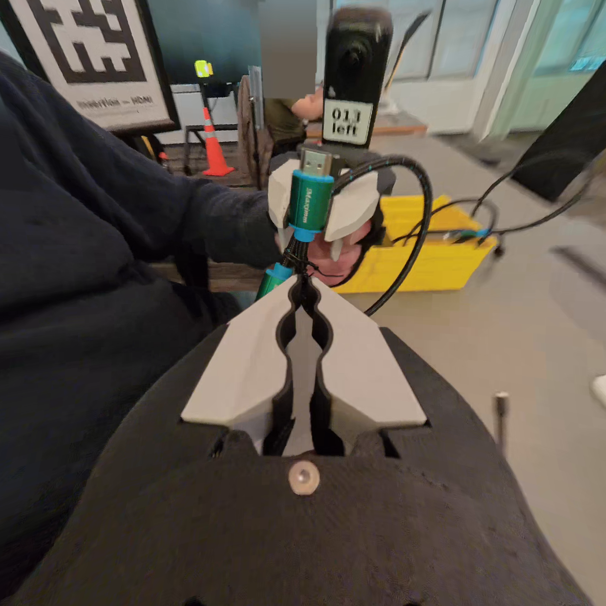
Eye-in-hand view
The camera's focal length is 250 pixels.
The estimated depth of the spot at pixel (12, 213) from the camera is 8 inches.
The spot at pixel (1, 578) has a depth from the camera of 7 inches.
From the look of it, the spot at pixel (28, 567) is 7 inches from the camera.
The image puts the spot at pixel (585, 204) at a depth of 90 inches.
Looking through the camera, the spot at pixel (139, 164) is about 13 inches away.
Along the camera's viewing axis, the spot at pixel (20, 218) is 8 inches out.
